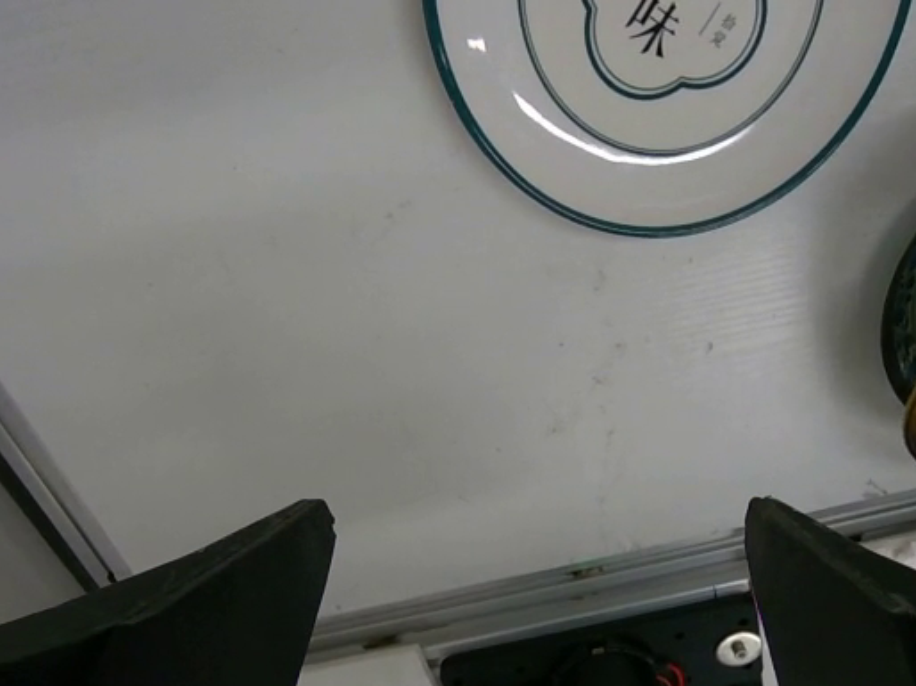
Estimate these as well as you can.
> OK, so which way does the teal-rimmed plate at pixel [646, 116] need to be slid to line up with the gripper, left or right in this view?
Left
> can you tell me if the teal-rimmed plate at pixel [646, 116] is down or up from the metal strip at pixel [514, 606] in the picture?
Up
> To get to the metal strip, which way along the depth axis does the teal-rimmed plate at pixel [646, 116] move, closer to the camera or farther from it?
Farther
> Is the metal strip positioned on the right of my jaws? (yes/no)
No
